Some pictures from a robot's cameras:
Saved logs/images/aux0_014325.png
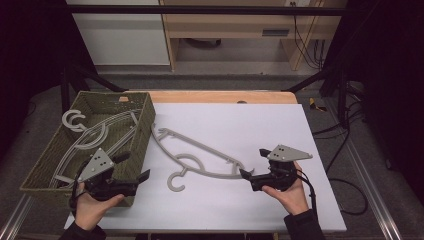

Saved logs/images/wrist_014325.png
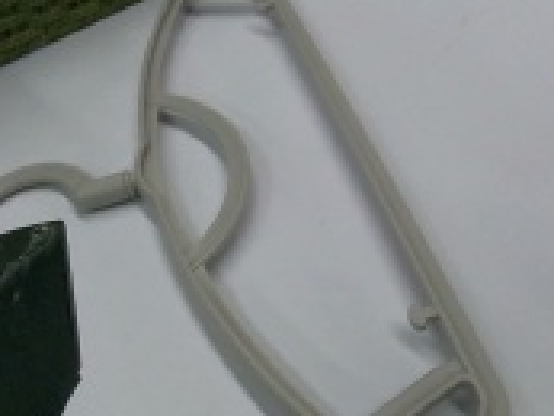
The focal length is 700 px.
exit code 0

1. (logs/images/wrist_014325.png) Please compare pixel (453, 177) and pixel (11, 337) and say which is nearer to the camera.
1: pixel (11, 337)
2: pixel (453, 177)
1
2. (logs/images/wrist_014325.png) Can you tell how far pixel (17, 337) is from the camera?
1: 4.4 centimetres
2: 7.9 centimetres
2
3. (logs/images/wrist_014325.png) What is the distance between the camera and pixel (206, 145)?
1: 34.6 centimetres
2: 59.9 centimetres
1
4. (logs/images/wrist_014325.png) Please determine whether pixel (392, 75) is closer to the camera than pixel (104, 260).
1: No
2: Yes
1
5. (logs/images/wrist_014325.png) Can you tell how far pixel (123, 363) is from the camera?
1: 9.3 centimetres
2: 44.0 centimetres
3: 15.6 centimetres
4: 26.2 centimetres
4
